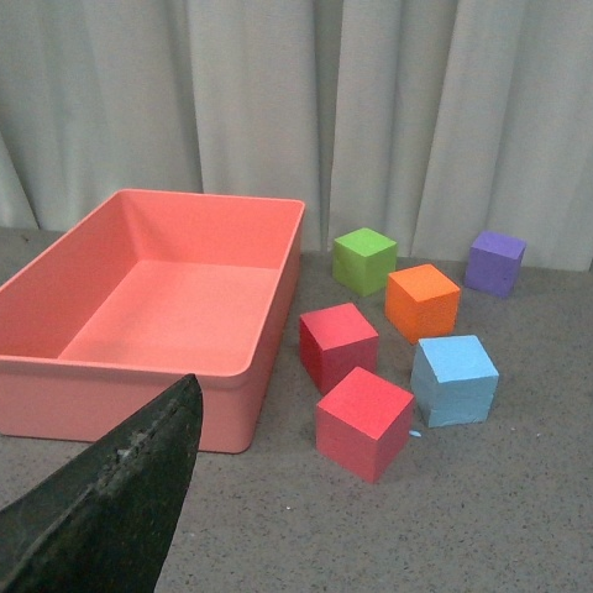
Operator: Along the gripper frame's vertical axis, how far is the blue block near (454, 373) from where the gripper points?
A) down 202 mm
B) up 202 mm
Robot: A
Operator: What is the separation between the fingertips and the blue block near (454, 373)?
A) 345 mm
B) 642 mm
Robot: A
